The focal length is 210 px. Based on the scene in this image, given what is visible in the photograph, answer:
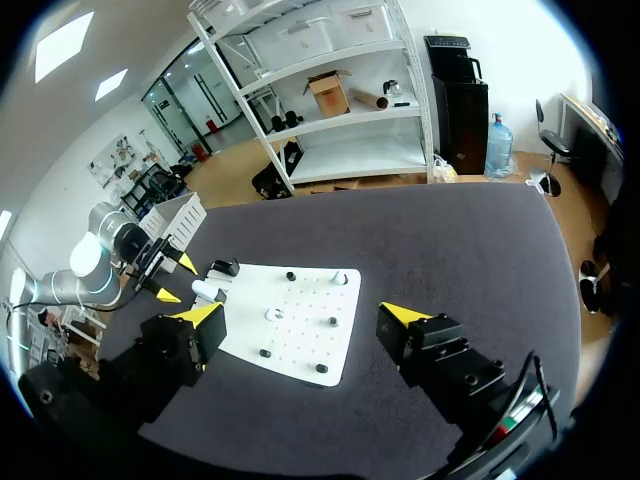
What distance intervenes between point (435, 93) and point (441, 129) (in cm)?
28.7

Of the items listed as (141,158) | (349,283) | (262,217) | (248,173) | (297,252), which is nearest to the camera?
(349,283)

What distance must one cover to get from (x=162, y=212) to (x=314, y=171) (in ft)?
4.066

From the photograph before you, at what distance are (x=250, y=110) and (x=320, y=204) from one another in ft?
4.126

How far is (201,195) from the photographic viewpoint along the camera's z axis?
2.778m

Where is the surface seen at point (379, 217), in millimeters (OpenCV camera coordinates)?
(120, -27, 340)

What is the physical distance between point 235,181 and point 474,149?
8.457ft

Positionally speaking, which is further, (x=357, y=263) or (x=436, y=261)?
(x=357, y=263)

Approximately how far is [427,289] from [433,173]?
1.286m

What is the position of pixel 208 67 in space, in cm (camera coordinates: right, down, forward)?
(-178.2, -298.0, 259.9)

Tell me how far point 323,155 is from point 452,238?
167.6cm

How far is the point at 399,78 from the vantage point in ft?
3.763

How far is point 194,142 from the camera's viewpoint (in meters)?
4.056

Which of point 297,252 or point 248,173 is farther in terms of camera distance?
point 248,173

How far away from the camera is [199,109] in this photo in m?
3.383

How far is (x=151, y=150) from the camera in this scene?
3.605 metres

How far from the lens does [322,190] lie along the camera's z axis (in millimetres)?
1642

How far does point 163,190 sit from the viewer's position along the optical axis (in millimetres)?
2270

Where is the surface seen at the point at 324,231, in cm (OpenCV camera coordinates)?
(2.9, -0.3, 36.6)

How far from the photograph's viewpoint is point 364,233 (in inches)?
12.99

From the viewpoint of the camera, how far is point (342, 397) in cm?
18.6

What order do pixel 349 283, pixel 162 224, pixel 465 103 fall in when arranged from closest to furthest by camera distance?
pixel 349 283, pixel 162 224, pixel 465 103

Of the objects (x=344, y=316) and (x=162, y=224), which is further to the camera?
(x=162, y=224)
